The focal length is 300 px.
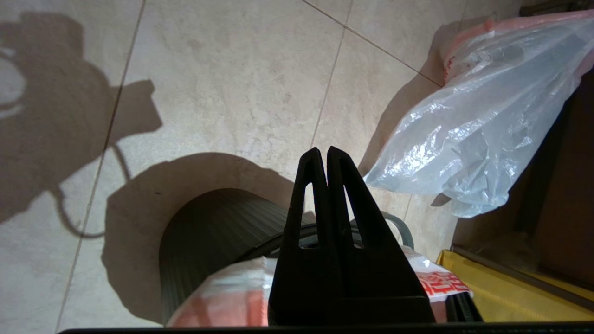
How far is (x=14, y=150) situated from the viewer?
1.135ft

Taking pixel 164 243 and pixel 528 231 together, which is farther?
pixel 528 231

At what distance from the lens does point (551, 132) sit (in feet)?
3.11

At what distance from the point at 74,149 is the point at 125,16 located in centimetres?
17.9

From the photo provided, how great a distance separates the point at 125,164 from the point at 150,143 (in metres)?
0.04

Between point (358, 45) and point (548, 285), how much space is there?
62.2cm

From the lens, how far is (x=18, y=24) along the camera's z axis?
32.9 cm

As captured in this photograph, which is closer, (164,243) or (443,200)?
(164,243)

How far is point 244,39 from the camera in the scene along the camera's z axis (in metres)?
0.45

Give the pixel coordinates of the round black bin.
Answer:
[209,232]

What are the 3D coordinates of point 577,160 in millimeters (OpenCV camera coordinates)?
(826, -36, 883)

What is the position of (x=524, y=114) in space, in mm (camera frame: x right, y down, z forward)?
(463, -118, 610)

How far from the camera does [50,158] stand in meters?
0.36

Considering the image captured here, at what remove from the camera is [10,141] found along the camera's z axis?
1.125 ft

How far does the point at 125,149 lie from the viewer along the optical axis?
1.316 feet

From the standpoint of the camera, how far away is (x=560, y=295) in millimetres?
594

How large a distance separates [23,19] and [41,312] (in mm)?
355

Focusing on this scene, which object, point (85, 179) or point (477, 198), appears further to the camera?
point (477, 198)
